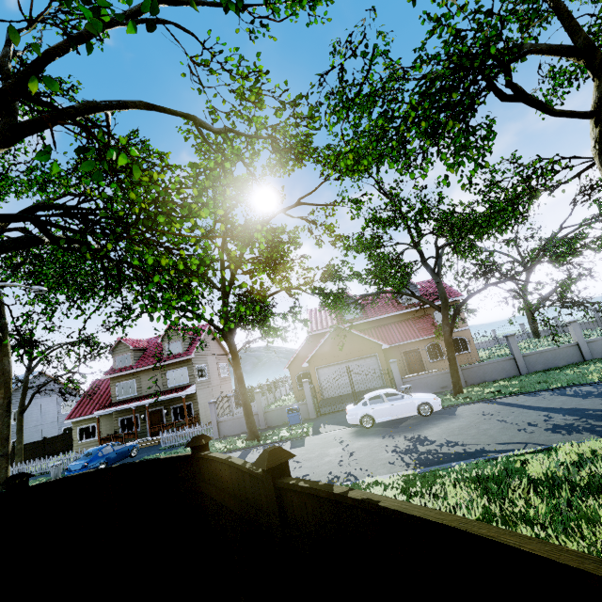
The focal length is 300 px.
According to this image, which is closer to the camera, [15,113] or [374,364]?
[15,113]

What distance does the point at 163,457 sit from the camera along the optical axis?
473 centimetres

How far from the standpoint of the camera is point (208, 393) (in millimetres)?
27781

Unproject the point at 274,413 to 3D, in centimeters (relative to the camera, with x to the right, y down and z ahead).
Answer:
(-180, 754, 2019)

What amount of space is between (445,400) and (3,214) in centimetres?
1791

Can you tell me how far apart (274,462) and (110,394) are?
3268cm

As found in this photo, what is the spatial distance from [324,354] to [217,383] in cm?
1232

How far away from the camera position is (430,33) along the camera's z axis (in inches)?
226

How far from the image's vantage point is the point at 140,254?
5.50 meters

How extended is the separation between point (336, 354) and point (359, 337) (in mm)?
2350

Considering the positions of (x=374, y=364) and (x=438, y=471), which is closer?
(x=438, y=471)

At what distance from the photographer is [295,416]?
16141mm

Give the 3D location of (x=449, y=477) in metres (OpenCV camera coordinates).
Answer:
(3.69, 4.39, 7.49)

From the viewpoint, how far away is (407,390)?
17125 mm

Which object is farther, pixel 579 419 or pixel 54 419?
pixel 54 419

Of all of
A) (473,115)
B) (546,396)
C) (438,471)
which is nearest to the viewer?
(473,115)

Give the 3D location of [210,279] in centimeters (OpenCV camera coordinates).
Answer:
(-582, -136, 1930)

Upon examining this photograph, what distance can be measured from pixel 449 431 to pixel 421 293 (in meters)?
22.6

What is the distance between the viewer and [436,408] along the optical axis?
14039 millimetres

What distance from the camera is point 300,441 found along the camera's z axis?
14773mm

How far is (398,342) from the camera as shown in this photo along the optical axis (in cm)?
2744

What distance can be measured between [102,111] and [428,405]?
16177 millimetres

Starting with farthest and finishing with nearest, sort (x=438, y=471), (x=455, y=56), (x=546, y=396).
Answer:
(x=546, y=396) → (x=438, y=471) → (x=455, y=56)
